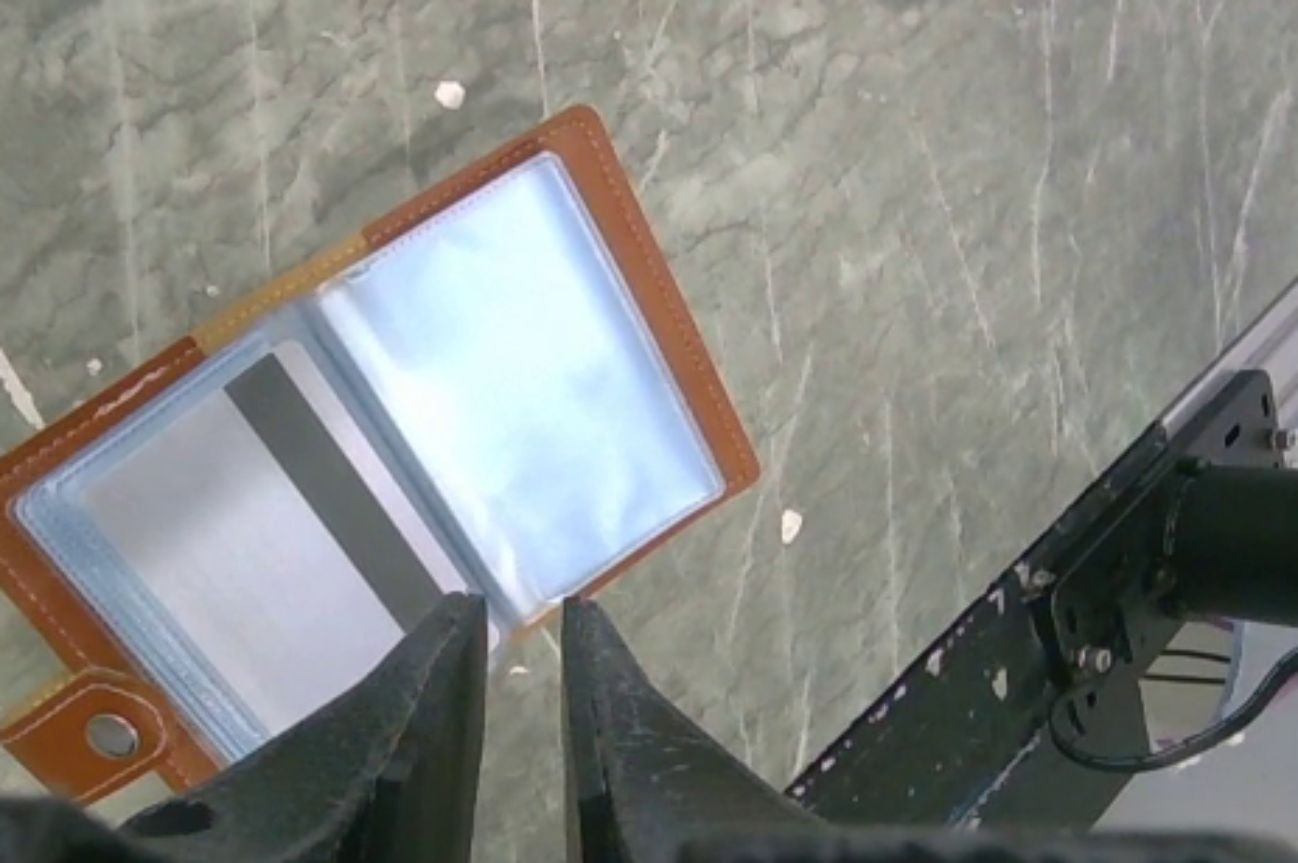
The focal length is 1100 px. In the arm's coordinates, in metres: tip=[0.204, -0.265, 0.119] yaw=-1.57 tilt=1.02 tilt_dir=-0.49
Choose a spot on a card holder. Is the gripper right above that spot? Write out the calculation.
Card holder: pixel (472, 399)
Spot straight below the gripper: (294, 572)
Gap right in the picture ≈ 0.039 m
Gap up in the picture ≈ 0.037 m
Picture right, in the arm's axes = (cos(yaw), sin(yaw)) = (cos(-1.57), sin(-1.57)) = (0.001, -1.000)
Picture up, in the arm's axes = (-sin(yaw), cos(yaw)) = (1.000, 0.001)
Move = gap right × picture right + gap up × picture up = 0.039 × (0.001, -1.000) + 0.037 × (1.000, 0.001) = (0.037, -0.039) m
Goal = tip + move = (0.204, -0.265) + (0.037, -0.039) = (0.241, -0.304) m
Length of the move = √(0.037² + (-0.039)²) = 0.054 m
Lined up (within 0.02 m)? 0.054 ≥ 0.02, so no
